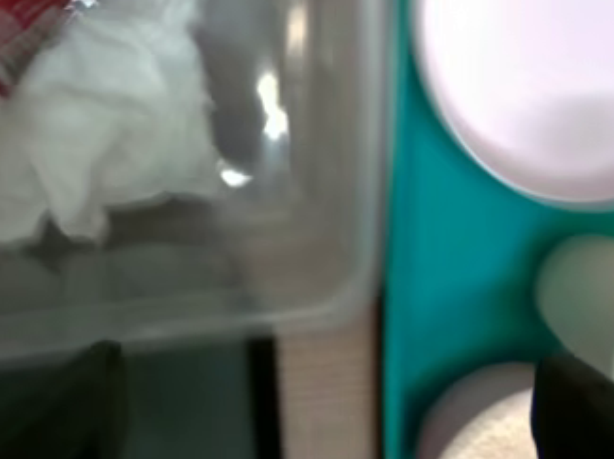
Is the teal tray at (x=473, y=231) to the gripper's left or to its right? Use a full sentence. Relative to the end effector, the teal tray at (x=473, y=231) falls on the right.
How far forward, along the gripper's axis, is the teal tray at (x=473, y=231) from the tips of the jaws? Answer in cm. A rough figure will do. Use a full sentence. To be level with the teal tray at (x=473, y=231), the gripper must still advance 19 centimeters.
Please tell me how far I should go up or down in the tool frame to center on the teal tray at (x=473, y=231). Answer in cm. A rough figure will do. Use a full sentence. The up/down move of the end effector in its own frame that lines it up with the teal tray at (x=473, y=231) is 10 centimeters down.
